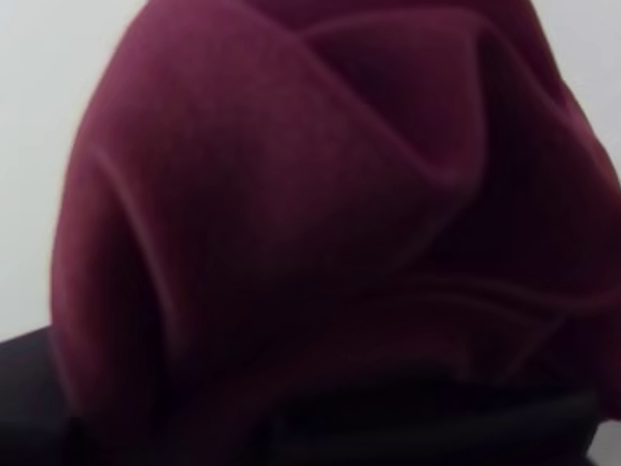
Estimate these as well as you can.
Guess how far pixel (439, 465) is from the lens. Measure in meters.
0.05 m
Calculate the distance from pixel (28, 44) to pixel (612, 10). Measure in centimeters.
38 cm
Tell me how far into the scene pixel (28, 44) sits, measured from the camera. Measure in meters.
0.32 m
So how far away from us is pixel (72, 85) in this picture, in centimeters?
34 cm
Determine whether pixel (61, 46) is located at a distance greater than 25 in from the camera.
No
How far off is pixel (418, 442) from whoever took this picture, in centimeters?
5 cm
